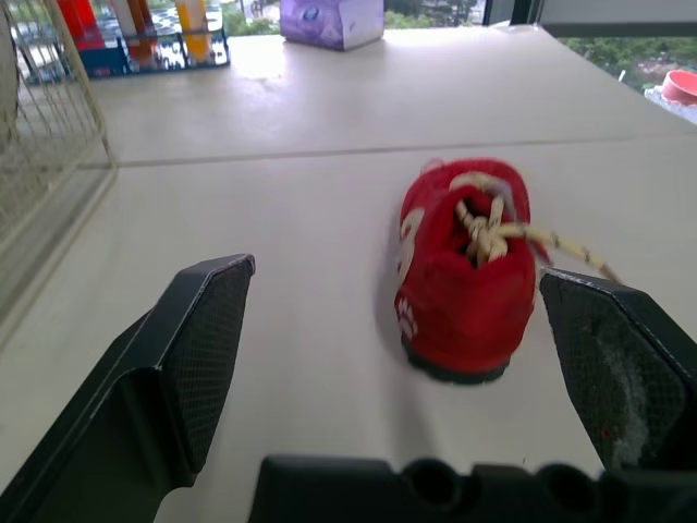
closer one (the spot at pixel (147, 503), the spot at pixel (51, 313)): spot at pixel (147, 503)
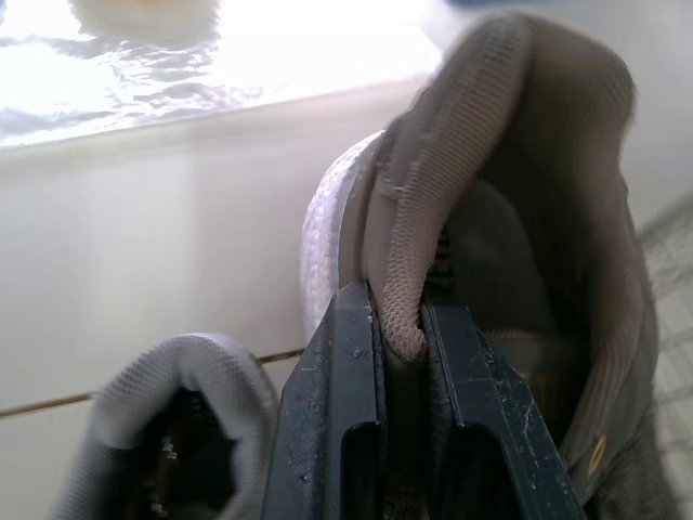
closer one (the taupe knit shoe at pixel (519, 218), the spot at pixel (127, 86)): taupe knit shoe at pixel (519, 218)
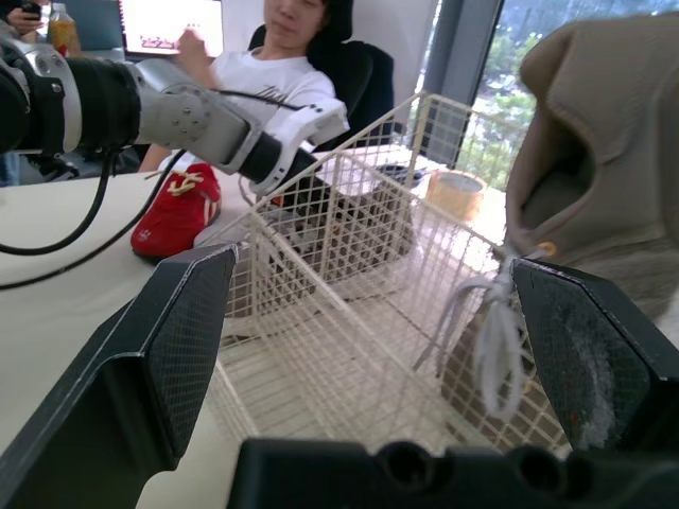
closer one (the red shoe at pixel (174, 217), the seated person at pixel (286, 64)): red shoe
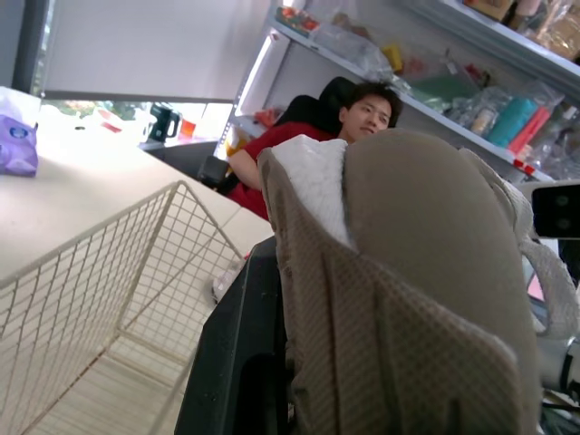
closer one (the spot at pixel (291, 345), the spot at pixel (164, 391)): spot at pixel (291, 345)
